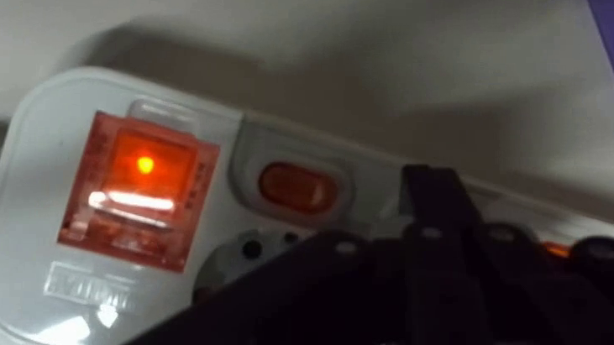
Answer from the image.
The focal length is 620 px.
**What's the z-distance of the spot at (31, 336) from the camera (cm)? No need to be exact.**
Approximately 17 cm

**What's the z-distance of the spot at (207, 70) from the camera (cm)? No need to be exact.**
Approximately 20 cm

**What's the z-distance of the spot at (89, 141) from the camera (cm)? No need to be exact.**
Approximately 16 cm

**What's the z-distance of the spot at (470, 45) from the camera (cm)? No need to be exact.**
Approximately 21 cm

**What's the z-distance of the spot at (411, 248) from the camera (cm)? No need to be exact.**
Approximately 12 cm

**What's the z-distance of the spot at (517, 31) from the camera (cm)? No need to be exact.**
Approximately 21 cm

